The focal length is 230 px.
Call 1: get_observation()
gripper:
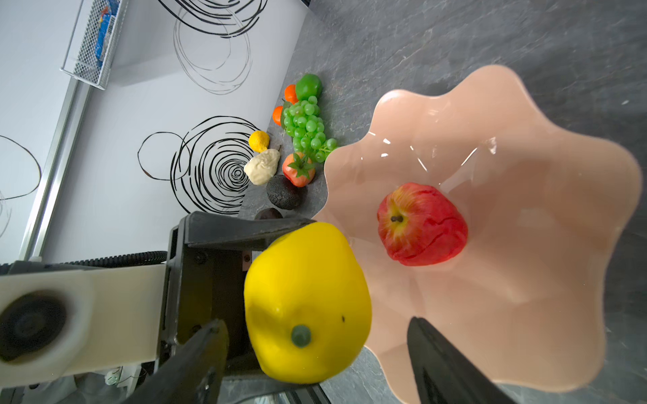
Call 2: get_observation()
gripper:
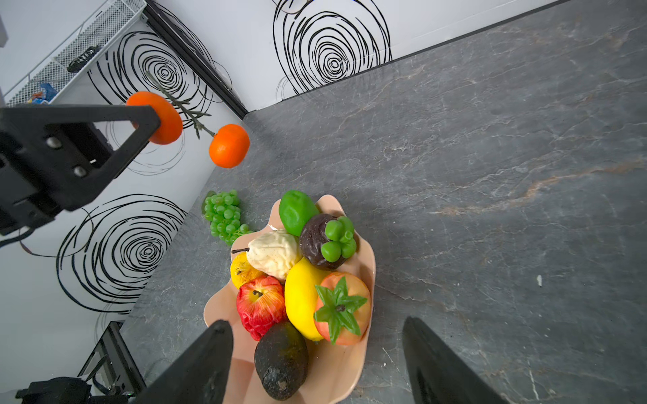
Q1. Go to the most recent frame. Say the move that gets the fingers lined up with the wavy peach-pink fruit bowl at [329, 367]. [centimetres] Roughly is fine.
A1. 2 to the right / 16 down

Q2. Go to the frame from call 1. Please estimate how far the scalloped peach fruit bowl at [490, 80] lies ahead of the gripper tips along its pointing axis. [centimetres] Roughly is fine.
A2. 13

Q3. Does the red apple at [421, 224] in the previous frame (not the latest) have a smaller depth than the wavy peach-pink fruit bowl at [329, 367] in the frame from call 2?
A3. Yes

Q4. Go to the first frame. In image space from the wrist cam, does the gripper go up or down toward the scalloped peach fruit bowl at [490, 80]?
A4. up

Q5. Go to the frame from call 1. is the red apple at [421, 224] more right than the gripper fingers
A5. Yes

